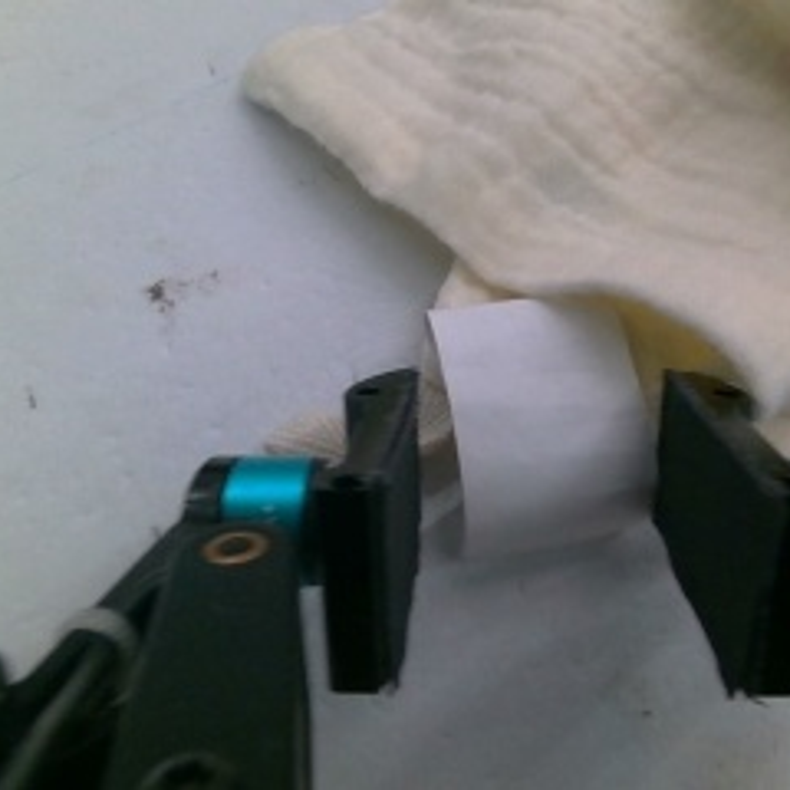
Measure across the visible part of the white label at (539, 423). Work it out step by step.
Physical size: about 2.6 cm
Edges: (455, 435), (647, 408)
Size in pixels = sqrt((647 - 455)^2 + (435 - 408)^2) = 194 px
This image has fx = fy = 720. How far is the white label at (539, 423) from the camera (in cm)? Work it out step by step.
Distance from the camera = focal length * physical size / size in pixels = 720 * 2.6 / 194 = 9.6 cm
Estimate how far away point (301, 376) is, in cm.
12.4
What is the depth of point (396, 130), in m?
0.140
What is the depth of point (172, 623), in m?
0.058
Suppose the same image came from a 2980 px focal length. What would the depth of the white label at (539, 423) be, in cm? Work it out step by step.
Distance from the camera = focal length * physical size / size in pixels = 2980 * 2.6 / 194 = 39.9 cm
